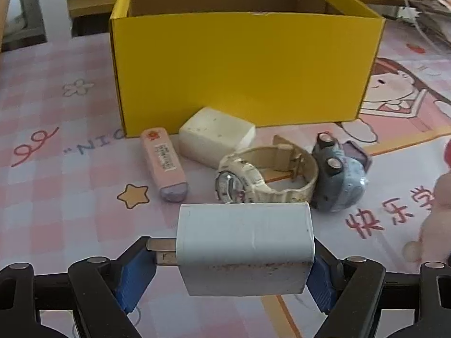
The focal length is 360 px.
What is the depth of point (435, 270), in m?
0.086
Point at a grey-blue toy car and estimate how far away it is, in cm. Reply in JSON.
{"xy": [341, 178], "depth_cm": 24.5}
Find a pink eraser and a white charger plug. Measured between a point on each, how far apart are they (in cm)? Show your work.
Pink eraser: pixel (162, 164), depth ≈ 27.5 cm
White charger plug: pixel (245, 250), depth ≈ 11.6 cm
Offset in the image plane ≈ 6.2 cm
Depth offset = 27.5 - 11.6 = 15.9 cm
Total distance = √(offset in the image plane² + depth offset²) = √(6.2² + 15.9²) = 17.1 cm
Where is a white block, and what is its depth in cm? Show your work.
Location: (216, 135)
Opposite edges: (182, 126), (243, 150)
Span in pixels = √((243 - 182)² + (150 - 126)²) = 66 px
Physical span ≈ 5.4 cm
Depth = focal length · physical span / span in pixels = 360 · 5.4 / 66 = 29.5 cm
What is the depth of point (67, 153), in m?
0.302
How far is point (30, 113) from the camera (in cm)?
34.3
